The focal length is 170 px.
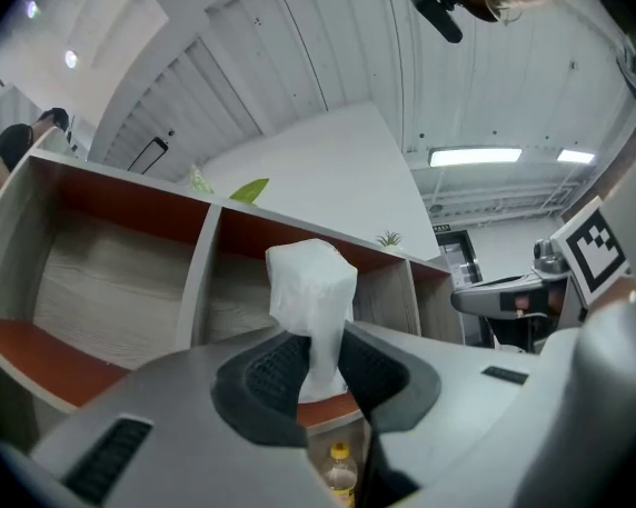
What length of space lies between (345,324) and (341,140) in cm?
120.0

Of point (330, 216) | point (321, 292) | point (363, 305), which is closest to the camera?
point (321, 292)

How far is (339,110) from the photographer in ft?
3.845

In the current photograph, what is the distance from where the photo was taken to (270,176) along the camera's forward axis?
3.435 ft

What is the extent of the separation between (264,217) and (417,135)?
81.63 inches

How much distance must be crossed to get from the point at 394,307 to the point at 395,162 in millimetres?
808

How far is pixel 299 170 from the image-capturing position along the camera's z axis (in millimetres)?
973

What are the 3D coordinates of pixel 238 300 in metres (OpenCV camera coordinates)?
(-0.124, 0.074, 0.245)

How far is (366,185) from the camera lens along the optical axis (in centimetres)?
77.2

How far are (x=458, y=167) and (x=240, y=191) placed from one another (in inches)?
105.75

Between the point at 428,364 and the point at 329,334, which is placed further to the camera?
the point at 329,334

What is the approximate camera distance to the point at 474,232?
9.048 feet

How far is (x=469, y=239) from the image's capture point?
276.4cm

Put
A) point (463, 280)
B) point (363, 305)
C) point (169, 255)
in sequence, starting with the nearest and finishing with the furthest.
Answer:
point (169, 255) < point (363, 305) < point (463, 280)

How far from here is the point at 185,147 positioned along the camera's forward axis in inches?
55.78

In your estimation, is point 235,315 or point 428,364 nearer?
point 428,364

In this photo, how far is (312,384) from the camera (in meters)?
0.103

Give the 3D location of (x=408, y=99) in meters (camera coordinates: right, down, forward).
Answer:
(0.841, -1.404, 1.055)

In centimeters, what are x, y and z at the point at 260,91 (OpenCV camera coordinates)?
(-50.4, -139.7, 103.0)

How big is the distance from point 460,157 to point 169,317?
2.101 metres

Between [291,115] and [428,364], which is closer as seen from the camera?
[428,364]

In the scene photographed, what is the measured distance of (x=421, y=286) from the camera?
18.66 inches

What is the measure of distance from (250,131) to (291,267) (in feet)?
6.319
